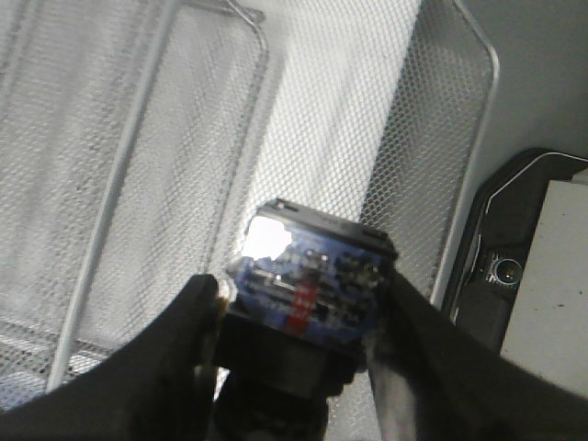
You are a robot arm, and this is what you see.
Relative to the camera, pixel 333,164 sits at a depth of 35 centimeters.
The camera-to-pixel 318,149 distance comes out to 35 centimeters.
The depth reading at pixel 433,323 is 9 centimeters.
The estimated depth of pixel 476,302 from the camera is 95 centimeters.
